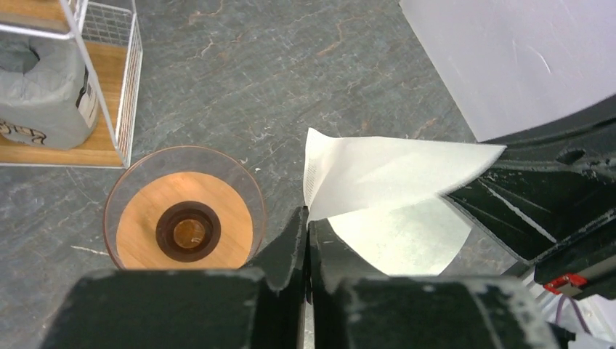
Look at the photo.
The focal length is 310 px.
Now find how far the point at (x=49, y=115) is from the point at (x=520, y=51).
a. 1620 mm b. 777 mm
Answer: b
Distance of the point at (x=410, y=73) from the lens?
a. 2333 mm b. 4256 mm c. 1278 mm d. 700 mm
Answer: d
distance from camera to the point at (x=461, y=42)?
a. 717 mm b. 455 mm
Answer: a
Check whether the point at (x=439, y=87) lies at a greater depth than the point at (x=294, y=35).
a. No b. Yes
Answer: b
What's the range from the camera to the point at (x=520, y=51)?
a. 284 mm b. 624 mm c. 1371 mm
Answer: b
